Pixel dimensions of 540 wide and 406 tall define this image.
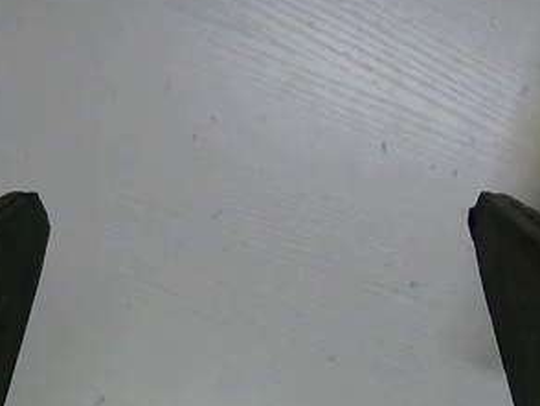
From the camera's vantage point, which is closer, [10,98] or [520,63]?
[10,98]

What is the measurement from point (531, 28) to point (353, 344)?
0.646 ft

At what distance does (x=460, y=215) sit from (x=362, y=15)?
11.8 centimetres

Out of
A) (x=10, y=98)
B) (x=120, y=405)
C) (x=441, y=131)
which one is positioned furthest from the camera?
(x=441, y=131)

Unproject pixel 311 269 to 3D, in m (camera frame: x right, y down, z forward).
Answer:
(0.021, 0.032, 0.363)

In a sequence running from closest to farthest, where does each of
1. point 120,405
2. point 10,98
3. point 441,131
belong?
point 10,98 → point 120,405 → point 441,131

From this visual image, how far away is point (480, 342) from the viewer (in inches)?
15.44

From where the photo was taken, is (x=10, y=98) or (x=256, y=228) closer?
(x=10, y=98)

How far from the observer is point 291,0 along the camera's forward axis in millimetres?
350

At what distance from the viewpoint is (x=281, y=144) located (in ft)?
1.163

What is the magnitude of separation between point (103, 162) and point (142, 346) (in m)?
0.088

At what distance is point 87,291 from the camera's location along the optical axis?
0.336 metres

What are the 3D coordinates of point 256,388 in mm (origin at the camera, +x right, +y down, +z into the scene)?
(-6, 90, 361)

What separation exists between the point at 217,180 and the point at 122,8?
0.305ft

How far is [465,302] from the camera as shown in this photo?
1.273 feet

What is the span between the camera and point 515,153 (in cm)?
38.9

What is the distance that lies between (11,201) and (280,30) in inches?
9.21

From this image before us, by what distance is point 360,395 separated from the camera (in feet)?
1.234

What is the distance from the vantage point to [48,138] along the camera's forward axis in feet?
1.069

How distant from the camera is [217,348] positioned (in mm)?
354

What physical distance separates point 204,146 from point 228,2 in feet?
0.231

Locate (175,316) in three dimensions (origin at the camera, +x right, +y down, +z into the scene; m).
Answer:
(-0.044, 0.053, 0.348)

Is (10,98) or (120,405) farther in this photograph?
(120,405)
